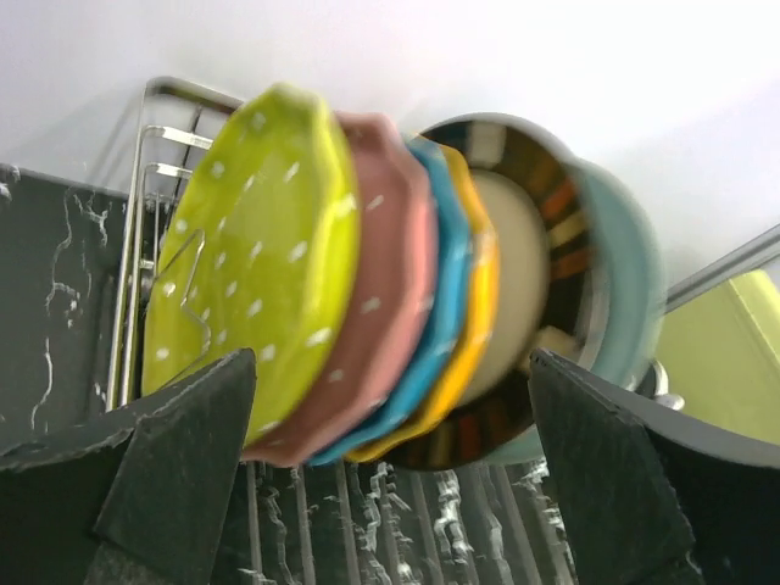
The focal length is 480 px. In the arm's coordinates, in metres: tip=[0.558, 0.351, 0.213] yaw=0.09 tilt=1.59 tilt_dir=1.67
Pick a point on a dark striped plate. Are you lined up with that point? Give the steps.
Dark striped plate: pixel (542, 244)
Where the gripper would land if it went straight down: (220, 524)
Offset right in the image ≈ 0.096 m
Offset up in the image ≈ 0.108 m
Image right, in the arm's axes = (cos(yaw), sin(yaw)) = (cos(0.09), sin(0.09)) = (0.996, 0.090)
Image up, in the arm's axes = (-sin(yaw), cos(yaw)) = (-0.090, 0.996)
Move = offset right × image right + offset up × image up = 0.096 × (0.996, 0.090) + 0.108 × (-0.090, 0.996) = (0.086, 0.116) m
Goal = tip + move = (0.558, 0.351) + (0.086, 0.116) = (0.644, 0.467) m
Length of the move = √(0.086² + 0.116²) = 0.144 m
Lined up (within 0.02 m)? 0.144 ≥ 0.02, so no
